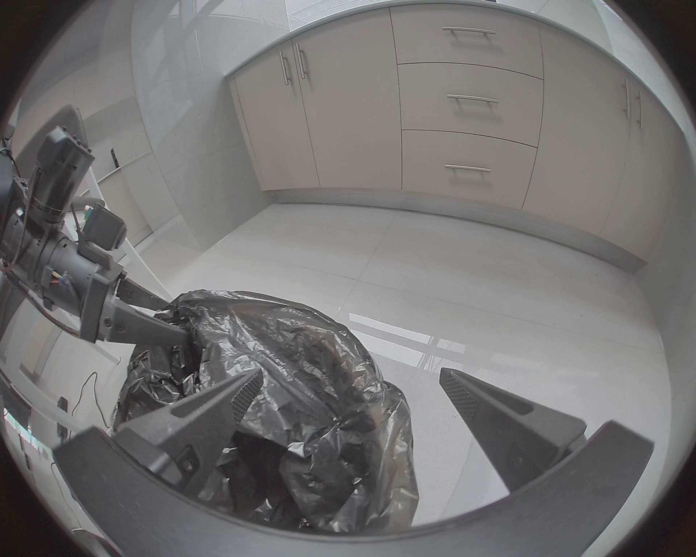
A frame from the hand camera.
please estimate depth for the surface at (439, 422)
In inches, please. 9.6 inches.
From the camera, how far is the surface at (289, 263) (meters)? 0.605 meters.
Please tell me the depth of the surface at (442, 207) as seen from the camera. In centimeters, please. 67.6 centimeters.
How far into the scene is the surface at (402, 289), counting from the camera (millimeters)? 463 millimeters.
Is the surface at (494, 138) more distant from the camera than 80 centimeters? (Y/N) N.
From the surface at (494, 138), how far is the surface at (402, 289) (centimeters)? 55.2 centimeters.
